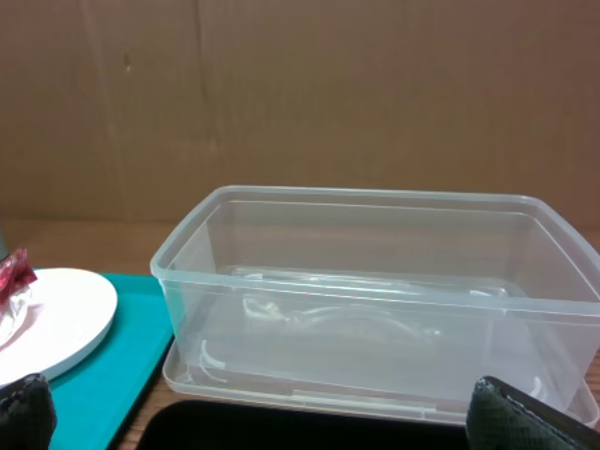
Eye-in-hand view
Would pulling the large white plate located at (x=72, y=300) to the left bring it closer to the centre of the photo?
(1) no (2) yes
1
Which direction of camera yaw, left or right, would bring the large white plate located at (x=72, y=300) closer to the middle of the image?
(1) left (2) right
1
